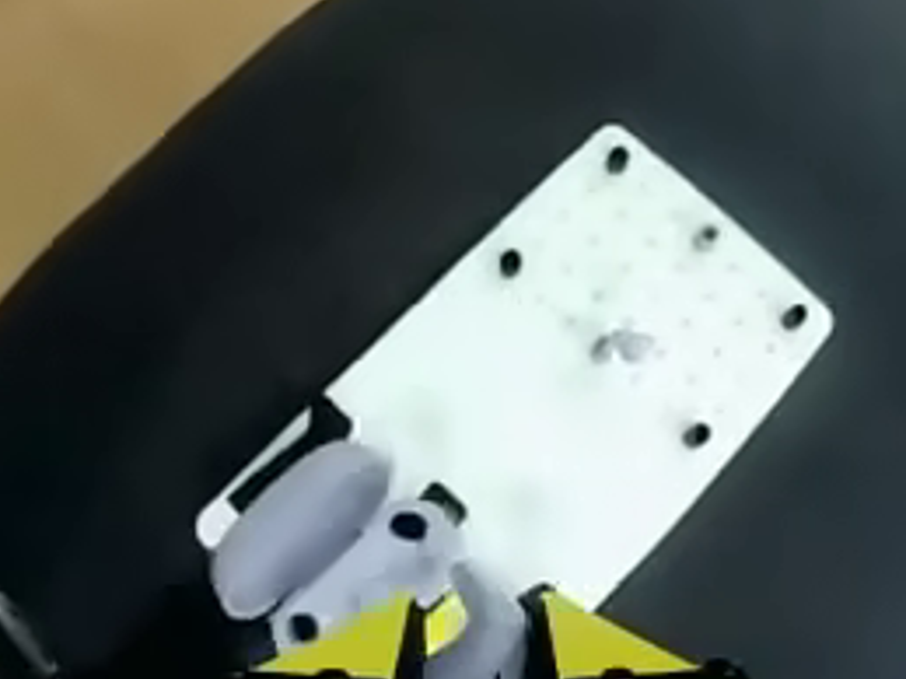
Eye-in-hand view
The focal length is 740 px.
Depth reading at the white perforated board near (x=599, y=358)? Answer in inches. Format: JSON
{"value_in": 13.7}
